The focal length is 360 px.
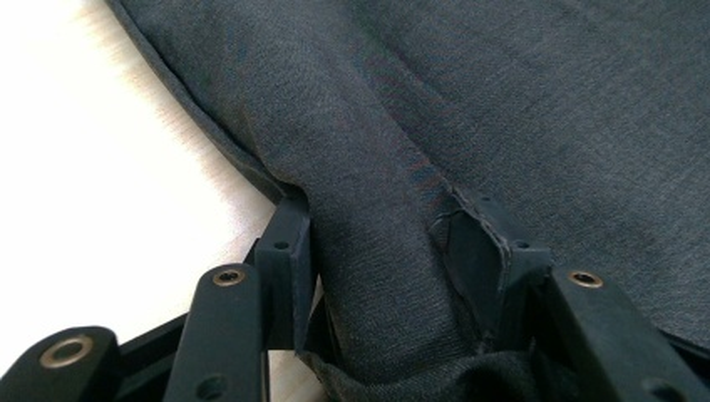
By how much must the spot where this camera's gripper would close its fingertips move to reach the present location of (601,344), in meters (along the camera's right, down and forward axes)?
(0.026, 0.013, -0.061)

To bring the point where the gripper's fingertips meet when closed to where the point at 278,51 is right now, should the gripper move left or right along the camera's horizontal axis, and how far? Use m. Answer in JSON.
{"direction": "left", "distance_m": 0.033}

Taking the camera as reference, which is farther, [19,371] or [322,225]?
[322,225]

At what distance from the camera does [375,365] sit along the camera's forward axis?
0.079 meters

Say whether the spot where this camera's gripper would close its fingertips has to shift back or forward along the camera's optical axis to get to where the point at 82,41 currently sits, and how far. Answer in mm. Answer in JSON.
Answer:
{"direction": "forward", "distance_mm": 43}

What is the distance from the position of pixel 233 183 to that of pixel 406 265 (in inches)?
3.02

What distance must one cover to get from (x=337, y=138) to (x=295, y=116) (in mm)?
13

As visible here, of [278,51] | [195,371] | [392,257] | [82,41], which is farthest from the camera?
[82,41]

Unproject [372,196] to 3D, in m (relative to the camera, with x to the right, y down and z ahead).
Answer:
(0.004, -0.001, 0.092)

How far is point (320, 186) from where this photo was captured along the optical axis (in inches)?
3.56

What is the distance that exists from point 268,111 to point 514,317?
0.260 feet

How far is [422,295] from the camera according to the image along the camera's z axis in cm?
8.4

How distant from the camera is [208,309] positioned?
59 millimetres

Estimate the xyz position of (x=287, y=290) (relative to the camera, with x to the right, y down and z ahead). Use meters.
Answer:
(-0.014, 0.018, 0.073)

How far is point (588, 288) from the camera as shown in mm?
65

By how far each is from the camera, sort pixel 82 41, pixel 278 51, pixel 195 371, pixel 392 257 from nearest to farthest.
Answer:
pixel 195 371 → pixel 392 257 → pixel 278 51 → pixel 82 41

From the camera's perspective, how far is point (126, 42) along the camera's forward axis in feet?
0.526

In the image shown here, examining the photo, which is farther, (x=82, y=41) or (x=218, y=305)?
(x=82, y=41)

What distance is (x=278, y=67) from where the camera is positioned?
0.347ft

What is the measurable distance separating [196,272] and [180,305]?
0.012m

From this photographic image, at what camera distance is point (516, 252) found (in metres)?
0.071

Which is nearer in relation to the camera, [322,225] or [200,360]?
[200,360]

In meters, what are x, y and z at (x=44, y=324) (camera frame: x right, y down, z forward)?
(-0.098, 0.039, 0.114)

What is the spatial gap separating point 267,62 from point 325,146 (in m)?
0.035

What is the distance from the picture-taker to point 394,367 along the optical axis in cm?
7.9

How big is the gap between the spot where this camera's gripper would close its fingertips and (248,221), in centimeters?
4.9

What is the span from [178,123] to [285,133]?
0.070 m
